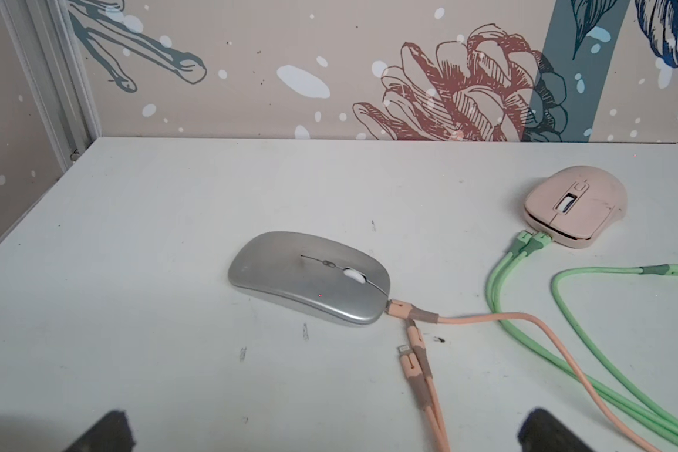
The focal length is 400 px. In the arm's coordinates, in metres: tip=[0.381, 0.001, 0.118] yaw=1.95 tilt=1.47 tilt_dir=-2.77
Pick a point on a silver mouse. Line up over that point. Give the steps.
Silver mouse: pixel (310, 276)
Spot straight below the gripper: below the image
Error right in the image ≈ -0.006 m
Error up in the image ≈ 0.140 m
Image right, in the arm's axes = (cos(yaw), sin(yaw)) = (cos(1.95), sin(1.95)) = (-0.370, 0.929)
Image up, in the arm's axes = (-sin(yaw), cos(yaw)) = (-0.929, -0.370)
Move = error right · image right + error up · image up = -0.006 · (-0.370, 0.929) + 0.140 · (-0.929, -0.370) = (-0.128, -0.057) m
Target = tip + move = (0.381, 0.001) + (-0.128, -0.057) = (0.253, -0.056) m
Length of the move = √((-0.128)² + (-0.057)²) = 0.140 m
Lined up before the move (within 0.02 m)? 0.140 ≥ 0.02, so no
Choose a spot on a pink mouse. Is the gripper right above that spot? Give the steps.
Pink mouse: pixel (575, 205)
Spot straight below the gripper: below the image
Error right in the image ≈ 0.202 m
Error up in the image ≈ 0.209 m
Image right, in the arm's axes = (cos(yaw), sin(yaw)) = (cos(1.95), sin(1.95)) = (-0.370, 0.929)
Image up, in the arm's axes = (-sin(yaw), cos(yaw)) = (-0.929, -0.370)
Move = error right · image right + error up · image up = 0.202 · (-0.370, 0.929) + 0.209 · (-0.929, -0.370) = (-0.269, 0.110) m
Target = tip + move = (0.381, 0.001) + (-0.269, 0.110) = (0.112, 0.111) m
Length of the move = √((-0.269)² + 0.110²) = 0.291 m
Lined up (within 0.02 m)? 0.291 ≥ 0.02, so no
